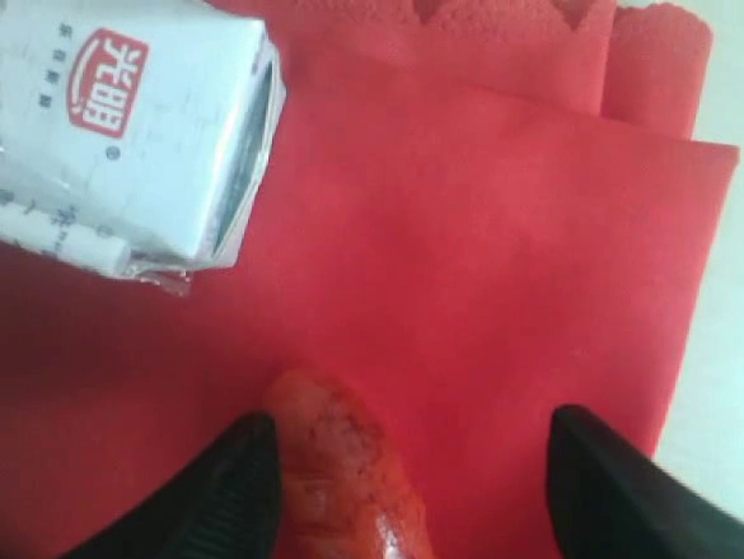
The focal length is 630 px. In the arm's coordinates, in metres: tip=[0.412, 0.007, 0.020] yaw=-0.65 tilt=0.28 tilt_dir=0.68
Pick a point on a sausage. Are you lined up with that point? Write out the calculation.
Sausage: pixel (356, 509)
Going straight down, the gripper lands at: (400, 412)
Offset right in the image ≈ -0.011 m
Offset up in the image ≈ -0.014 m
Image right, in the arm's axes = (cos(yaw), sin(yaw)) = (cos(-0.65), sin(-0.65)) = (0.796, -0.605)
Image up, in the arm's axes = (-sin(yaw), cos(yaw)) = (0.605, 0.796)
Move = offset right · image right + offset up · image up = -0.011 · (0.796, -0.605) + (-0.014) · (0.605, 0.796) = (-0.017, -0.004) m
New position = tip + move = (0.412, 0.007) + (-0.017, -0.004) = (0.395, 0.003) m
Distance to move = √((-0.017)² + (-0.004)²) = 0.017 m
Lined up (within 0.02 m)? 0.017 < 0.02, so yes
